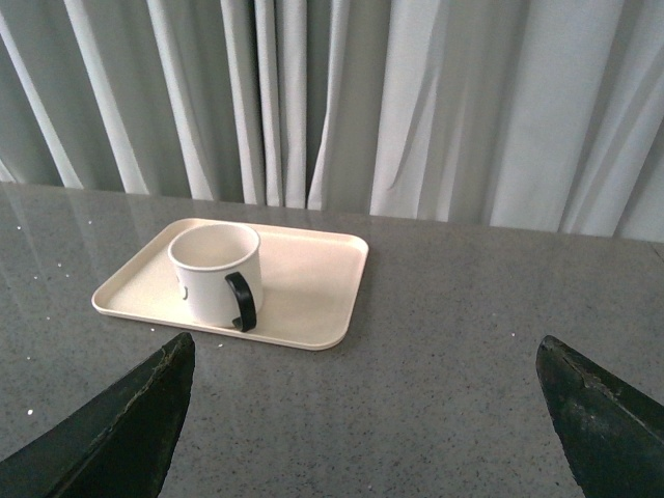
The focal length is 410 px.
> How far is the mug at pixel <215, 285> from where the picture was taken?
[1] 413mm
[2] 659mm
1
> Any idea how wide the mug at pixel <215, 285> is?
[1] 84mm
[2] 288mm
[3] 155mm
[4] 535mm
1
